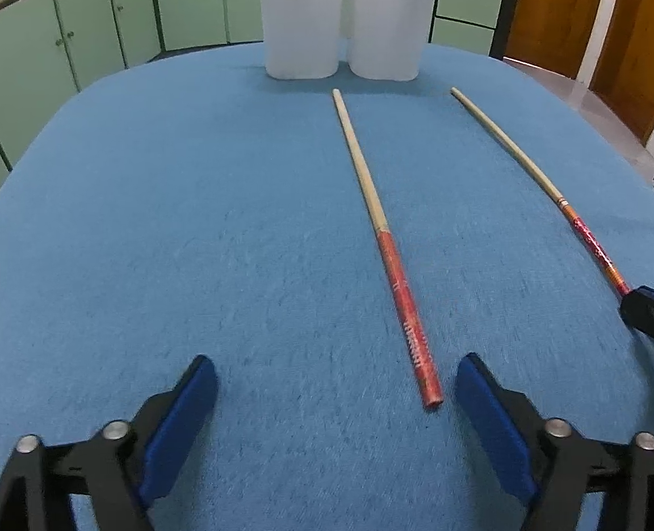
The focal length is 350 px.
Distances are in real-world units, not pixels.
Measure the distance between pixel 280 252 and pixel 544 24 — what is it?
2.865 metres

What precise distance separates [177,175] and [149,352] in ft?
0.366

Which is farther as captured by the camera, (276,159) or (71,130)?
(71,130)

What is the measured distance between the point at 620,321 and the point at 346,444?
0.493 ft

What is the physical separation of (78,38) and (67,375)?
5.591ft

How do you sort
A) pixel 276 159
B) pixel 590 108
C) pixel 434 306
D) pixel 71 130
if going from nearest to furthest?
pixel 434 306 < pixel 276 159 < pixel 71 130 < pixel 590 108

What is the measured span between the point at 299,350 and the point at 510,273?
0.341ft

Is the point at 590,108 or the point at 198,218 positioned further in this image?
the point at 590,108

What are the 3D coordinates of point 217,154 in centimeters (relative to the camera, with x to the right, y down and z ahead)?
(-6.8, -6.9, 20.1)

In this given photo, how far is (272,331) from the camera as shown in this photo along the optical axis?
0.130 m

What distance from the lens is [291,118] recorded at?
0.749 feet

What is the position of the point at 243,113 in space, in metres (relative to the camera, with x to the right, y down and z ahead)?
(-0.062, -0.112, 0.235)

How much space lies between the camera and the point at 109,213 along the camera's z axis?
0.169 m

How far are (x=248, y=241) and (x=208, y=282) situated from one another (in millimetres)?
27

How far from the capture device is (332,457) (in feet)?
0.334

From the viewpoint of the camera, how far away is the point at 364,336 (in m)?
0.130

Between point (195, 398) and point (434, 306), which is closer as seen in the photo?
point (195, 398)

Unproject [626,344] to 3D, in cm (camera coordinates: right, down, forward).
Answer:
(14.9, 4.0, 12.2)

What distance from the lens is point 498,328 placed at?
0.131 metres

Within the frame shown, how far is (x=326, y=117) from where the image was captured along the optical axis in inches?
9.04

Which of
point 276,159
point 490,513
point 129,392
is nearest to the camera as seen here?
point 490,513

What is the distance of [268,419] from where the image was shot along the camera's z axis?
109mm

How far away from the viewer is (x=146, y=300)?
137mm
